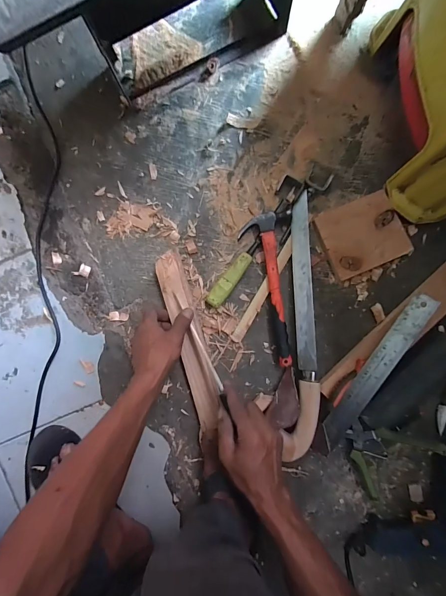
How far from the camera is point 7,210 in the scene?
21.29 inches

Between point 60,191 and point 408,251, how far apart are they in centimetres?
62.9

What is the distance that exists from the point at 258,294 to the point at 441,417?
0.385 metres

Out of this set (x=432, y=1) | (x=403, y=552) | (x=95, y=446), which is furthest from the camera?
(x=403, y=552)

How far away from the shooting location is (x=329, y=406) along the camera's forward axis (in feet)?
1.623

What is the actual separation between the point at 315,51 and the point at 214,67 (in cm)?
18.1

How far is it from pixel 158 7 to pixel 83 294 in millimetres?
485

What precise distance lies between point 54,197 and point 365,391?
0.638 meters

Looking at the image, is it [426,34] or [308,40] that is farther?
[308,40]

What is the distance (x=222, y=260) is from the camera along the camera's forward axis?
538 millimetres

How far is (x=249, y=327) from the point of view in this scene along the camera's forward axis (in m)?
0.521

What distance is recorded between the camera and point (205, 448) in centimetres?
50.3

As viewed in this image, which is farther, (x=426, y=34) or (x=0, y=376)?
(x=0, y=376)

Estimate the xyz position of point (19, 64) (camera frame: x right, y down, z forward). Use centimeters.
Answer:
(-37.4, -42.7, 55.4)

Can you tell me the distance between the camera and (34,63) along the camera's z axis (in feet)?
1.800

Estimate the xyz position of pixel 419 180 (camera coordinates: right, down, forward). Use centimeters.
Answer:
(30.4, -18.2, 45.7)

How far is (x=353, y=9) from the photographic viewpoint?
19.42 inches

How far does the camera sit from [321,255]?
1.737ft

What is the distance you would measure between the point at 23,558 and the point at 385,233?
614mm

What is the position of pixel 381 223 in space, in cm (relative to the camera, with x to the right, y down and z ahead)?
(27.3, -12.8, 50.7)

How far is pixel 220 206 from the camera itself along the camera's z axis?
539 mm

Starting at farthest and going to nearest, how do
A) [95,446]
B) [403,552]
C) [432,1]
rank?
1. [403,552]
2. [432,1]
3. [95,446]
